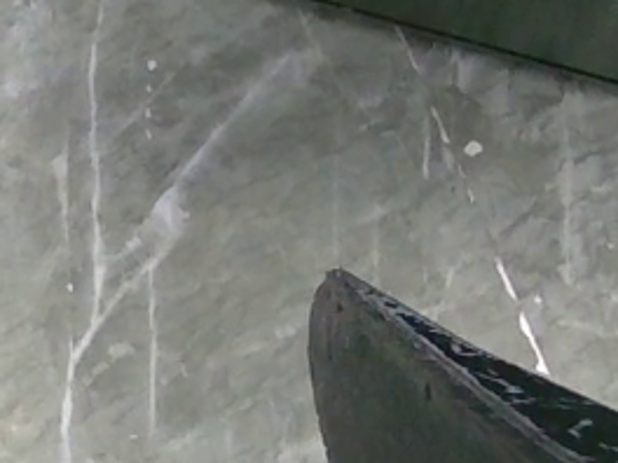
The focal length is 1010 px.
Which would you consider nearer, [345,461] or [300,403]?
[345,461]

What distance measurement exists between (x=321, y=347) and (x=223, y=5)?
287 millimetres

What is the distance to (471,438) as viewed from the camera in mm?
98

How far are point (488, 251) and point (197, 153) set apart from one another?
4.46 inches

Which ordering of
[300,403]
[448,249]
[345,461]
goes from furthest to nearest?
[448,249] > [300,403] > [345,461]

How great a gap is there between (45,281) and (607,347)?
0.670 ft

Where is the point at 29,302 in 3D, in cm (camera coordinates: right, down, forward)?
(-10.1, 2.7, 35.9)

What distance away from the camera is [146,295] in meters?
0.37

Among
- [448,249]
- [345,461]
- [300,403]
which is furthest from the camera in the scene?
[448,249]

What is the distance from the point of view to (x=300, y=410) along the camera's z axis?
0.37 metres

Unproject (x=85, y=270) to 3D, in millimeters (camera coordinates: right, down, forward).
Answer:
(-82, 15, 367)

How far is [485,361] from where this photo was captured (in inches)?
4.53

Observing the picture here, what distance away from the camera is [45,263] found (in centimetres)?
36.4

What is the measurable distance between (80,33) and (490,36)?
0.15 meters

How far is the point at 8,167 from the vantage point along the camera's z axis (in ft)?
1.22

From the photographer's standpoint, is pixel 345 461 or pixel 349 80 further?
pixel 349 80

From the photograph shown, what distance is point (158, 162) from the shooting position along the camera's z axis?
38.5 centimetres

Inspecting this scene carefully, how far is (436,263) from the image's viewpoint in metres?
0.40

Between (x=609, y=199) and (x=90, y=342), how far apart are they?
205 millimetres

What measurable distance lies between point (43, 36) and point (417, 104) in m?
0.15

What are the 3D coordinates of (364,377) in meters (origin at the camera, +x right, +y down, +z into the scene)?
(0.006, 0.018, 0.129)

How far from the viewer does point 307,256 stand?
38.8cm
